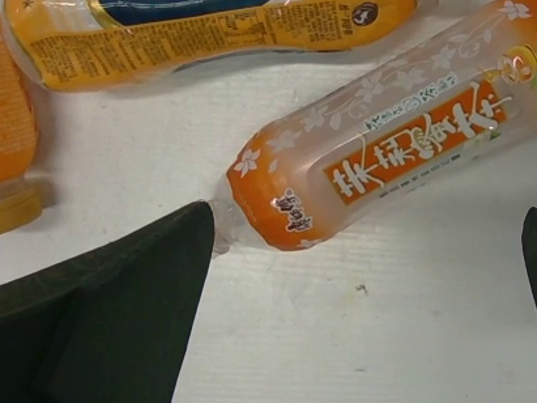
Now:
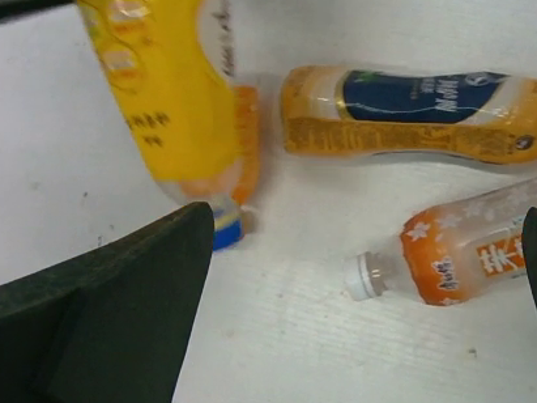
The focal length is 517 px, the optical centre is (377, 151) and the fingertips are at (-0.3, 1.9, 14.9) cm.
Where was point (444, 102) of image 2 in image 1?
out of view
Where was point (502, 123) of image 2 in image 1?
out of view
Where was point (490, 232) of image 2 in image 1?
[339, 144]
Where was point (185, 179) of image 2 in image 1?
out of view
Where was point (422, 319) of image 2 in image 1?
[294, 264]
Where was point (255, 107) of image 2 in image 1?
out of view
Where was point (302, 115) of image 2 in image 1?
[48, 34]
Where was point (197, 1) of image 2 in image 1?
out of view
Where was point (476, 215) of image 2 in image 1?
[318, 125]
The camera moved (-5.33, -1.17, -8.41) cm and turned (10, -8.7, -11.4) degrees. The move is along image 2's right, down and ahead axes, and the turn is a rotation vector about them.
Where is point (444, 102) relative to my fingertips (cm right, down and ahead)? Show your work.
Same point in image 1: out of view, so can't triangulate
Depth by eye: about 32.1 cm
Right of the camera = (x - centre x) * depth / focal length = (444 - 377) * 32.1 / 517 = 4.2 cm
Down from the camera = (y - centre y) * depth / focal length = (102 - 151) * 32.1 / 517 = -3.0 cm
From the fingertips = (right, down, depth) - fingertips = (4.2, -3.0, 32.1) - (-0.3, 1.9, 14.9) = (4.5, -4.9, 17.2) cm
Is that point where the fingertips would close? no
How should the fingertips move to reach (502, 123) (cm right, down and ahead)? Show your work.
Same point in image 1: out of view, so can't triangulate
Depth by eye: about 31.2 cm
Right of the camera = (x - centre x) * depth / focal length = (502 - 377) * 31.2 / 517 = 7.5 cm
Down from the camera = (y - centre y) * depth / focal length = (123 - 151) * 31.2 / 517 = -1.7 cm
From the fingertips = (right, down, depth) - fingertips = (7.5, -1.7, 31.2) - (-0.3, 1.9, 14.9) = (7.8, -3.6, 16.3) cm
Is that point where the fingertips would close? no
